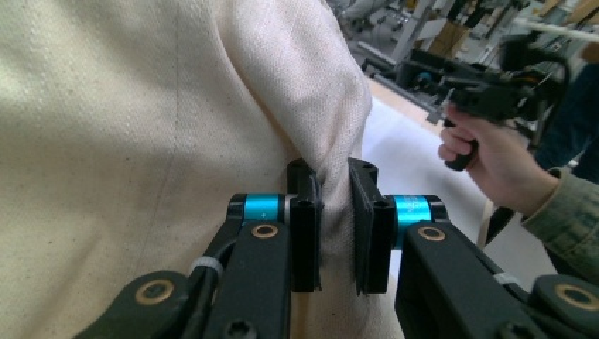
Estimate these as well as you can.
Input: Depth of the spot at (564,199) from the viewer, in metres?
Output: 0.293 m
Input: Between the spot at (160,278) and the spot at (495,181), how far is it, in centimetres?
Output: 35.8 cm
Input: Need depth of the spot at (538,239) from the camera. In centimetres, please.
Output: 31.6 cm
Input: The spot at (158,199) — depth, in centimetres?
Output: 11.8 cm
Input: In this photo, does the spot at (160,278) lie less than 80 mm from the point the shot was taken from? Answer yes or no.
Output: Yes
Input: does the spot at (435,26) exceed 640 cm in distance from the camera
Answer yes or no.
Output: No
